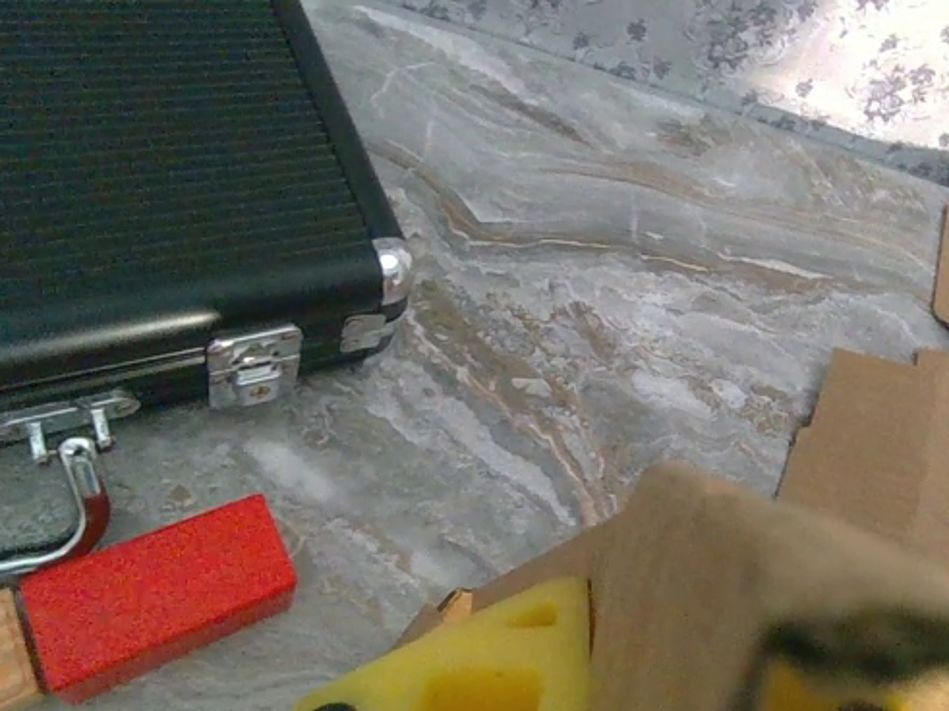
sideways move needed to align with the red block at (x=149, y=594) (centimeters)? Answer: Approximately 11.4 cm to the left.
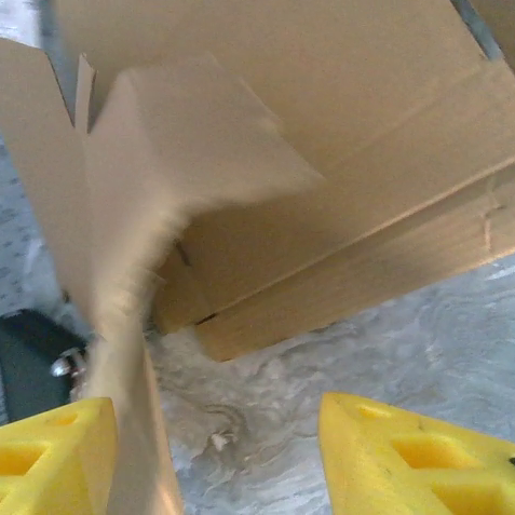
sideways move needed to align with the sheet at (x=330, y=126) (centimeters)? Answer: Approximately 8.1 cm to the right.
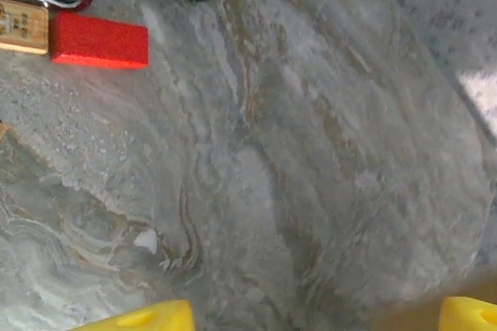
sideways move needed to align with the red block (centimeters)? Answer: Approximately 15.0 cm to the left.
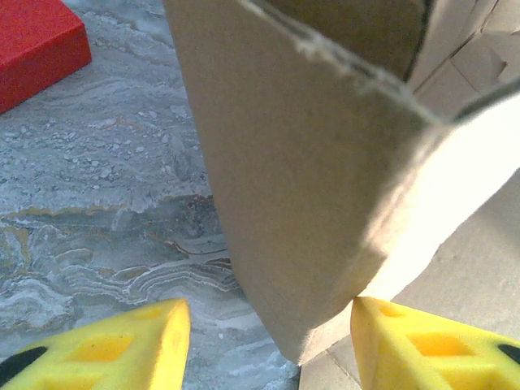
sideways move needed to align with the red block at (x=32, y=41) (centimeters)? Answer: Approximately 11.1 cm to the left.
